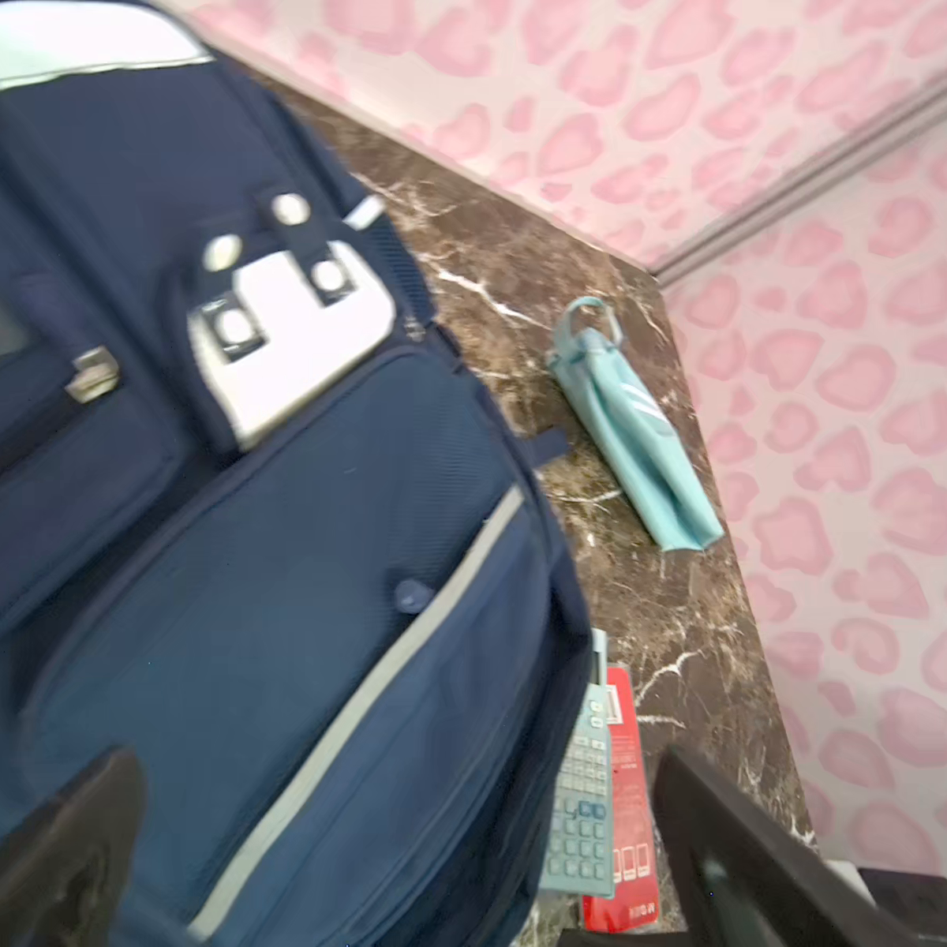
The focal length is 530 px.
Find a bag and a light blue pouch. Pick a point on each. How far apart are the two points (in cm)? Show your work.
Bag: pixel (95, 475), depth ≈ 19.4 cm
Light blue pouch: pixel (611, 399), depth ≈ 46.7 cm
Offset across the image ≈ 30.7 cm
Depth offset = 46.7 - 19.4 = 27.3 cm
Straight-line distance = sqrt(offset across the image^2 + depth offset^2) = sqrt(30.7^2 + 27.3^2) = 41.1 cm
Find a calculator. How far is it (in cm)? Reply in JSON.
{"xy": [579, 853], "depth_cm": 34.9}
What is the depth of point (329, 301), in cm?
27.4
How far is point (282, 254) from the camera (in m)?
0.26
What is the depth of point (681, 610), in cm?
53.7
